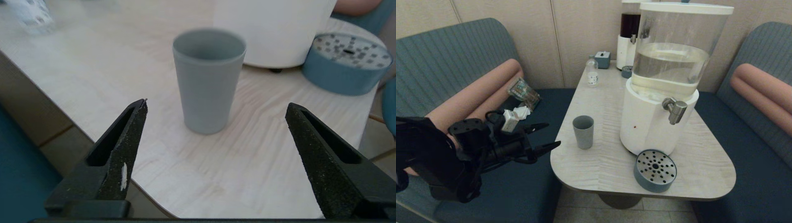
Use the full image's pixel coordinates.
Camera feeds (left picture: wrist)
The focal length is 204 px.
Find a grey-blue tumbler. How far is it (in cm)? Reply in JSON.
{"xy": [208, 79], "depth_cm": 21.6}
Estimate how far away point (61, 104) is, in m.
0.349
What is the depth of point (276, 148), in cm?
26.9
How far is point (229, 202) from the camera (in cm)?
22.1
